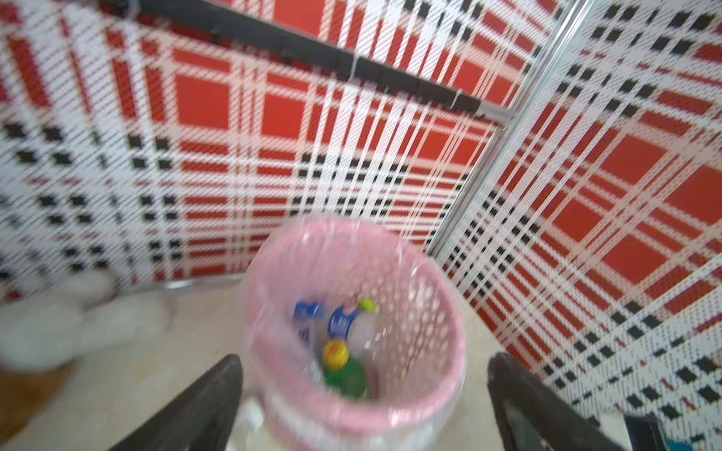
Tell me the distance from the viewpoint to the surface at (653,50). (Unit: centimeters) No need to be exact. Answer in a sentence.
The depth of the surface at (653,50) is 45 cm.
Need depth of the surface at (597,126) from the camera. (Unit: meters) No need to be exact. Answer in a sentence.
The distance from the camera to the surface at (597,126) is 0.52 m.
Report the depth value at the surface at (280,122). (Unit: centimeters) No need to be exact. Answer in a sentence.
The range from the camera to the surface at (280,122) is 44 cm.
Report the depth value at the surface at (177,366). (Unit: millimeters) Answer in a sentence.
The distance between the lens and the surface at (177,366) is 411 mm.
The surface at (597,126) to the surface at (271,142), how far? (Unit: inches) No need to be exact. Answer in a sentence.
The Euclidean distance from the surface at (597,126) to the surface at (271,142) measures 26 in.
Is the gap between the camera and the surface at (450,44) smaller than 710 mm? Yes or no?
Yes.
